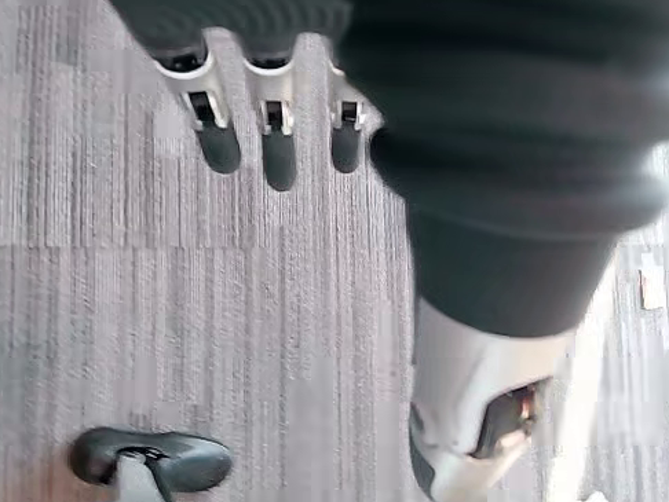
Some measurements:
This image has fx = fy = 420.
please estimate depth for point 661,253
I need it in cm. around 127.1 cm
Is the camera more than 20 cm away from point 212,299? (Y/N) Y
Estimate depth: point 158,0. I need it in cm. around 7.5 cm
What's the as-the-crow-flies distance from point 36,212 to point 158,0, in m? around 0.532 m
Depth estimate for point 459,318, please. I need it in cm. around 7.8 cm
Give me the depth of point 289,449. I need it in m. around 0.616 m
